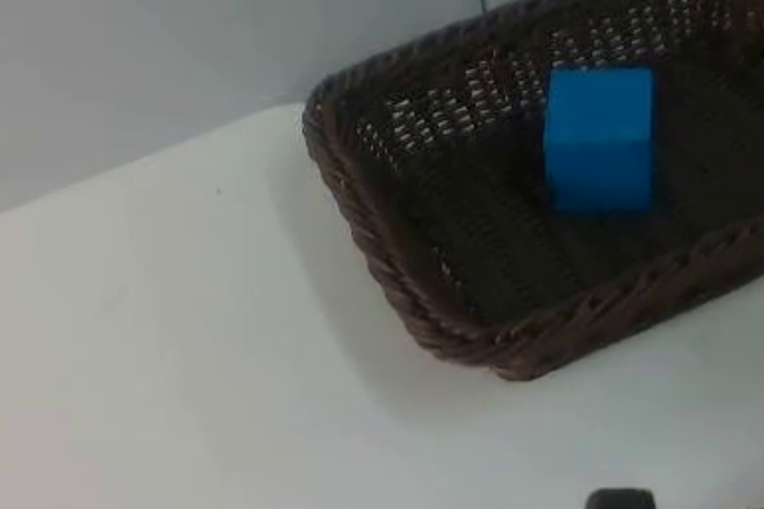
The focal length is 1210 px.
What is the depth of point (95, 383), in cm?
57.2
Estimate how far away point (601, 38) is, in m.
0.63
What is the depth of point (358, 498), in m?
0.53
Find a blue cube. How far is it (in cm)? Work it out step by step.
Pixel: (599, 109)
Opposite edges: (598, 70), (598, 212)
Apparent span = 212 - 70 = 142 px
Actual span ≈ 6.8 cm
Distance from the camera = focal length · actual span / apparent span = 1210 · 6.8 / 142 = 57.9 cm
